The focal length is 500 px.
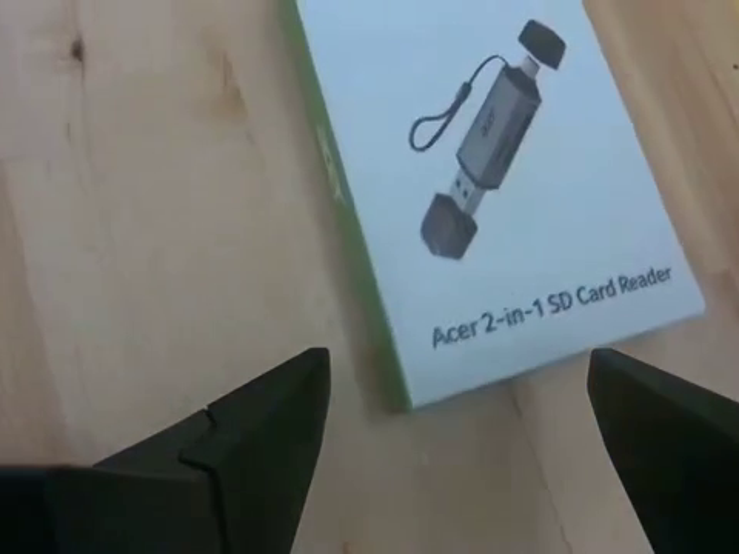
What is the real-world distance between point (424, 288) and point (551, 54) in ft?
0.253

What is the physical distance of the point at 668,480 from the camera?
7.5cm

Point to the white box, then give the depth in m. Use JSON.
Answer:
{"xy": [490, 185], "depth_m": 0.116}

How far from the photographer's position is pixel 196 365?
0.361 feet

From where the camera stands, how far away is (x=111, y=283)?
111 millimetres

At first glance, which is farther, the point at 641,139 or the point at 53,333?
the point at 641,139

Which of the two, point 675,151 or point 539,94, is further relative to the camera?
point 675,151

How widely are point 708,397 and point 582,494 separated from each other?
0.056 m

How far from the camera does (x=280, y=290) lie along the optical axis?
0.118 meters

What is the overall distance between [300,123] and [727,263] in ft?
0.452

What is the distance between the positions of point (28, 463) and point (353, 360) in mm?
65

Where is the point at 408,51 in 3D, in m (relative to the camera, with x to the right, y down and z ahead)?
(0.010, -0.055, 0.122)

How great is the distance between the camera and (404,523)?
0.109 metres

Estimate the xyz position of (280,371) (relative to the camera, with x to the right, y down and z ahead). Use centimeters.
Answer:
(-1.6, 1.7, 9.2)

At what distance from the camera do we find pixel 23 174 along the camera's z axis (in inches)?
4.47

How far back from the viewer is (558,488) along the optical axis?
4.67 inches

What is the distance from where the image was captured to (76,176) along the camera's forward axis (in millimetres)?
116

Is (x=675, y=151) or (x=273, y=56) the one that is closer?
(x=273, y=56)
